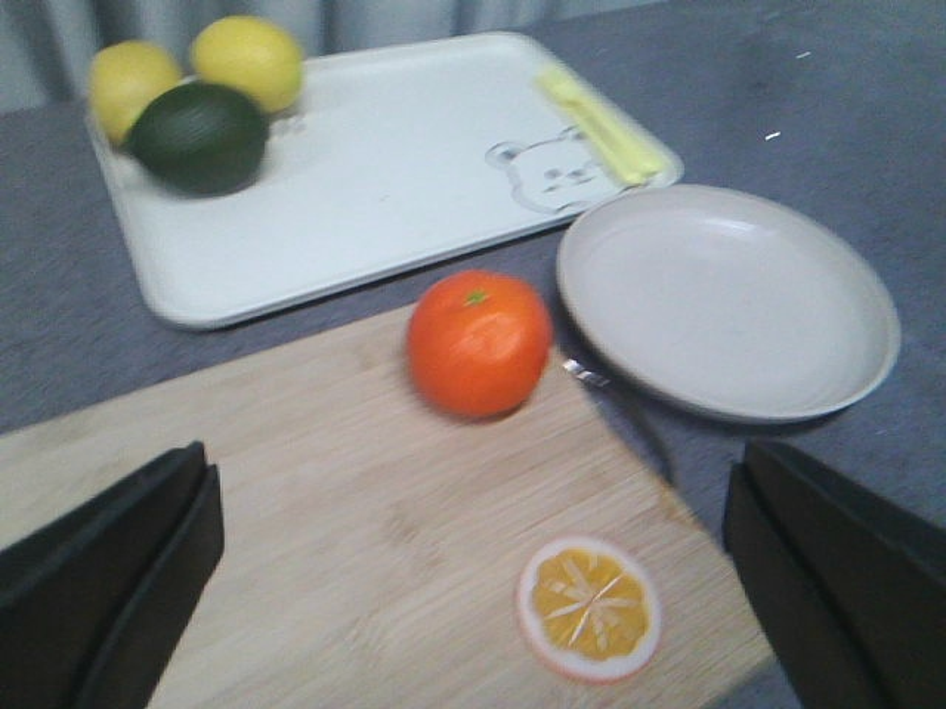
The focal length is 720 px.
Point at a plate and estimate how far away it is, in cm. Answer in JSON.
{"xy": [714, 294], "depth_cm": 46.0}
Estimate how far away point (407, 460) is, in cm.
33.9
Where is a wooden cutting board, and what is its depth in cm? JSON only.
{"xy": [386, 520], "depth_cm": 31.5}
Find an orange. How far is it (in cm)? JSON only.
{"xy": [481, 324], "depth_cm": 33.2}
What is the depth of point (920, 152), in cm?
62.2
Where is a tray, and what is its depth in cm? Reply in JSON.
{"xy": [422, 154], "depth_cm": 54.5}
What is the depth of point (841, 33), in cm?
80.5
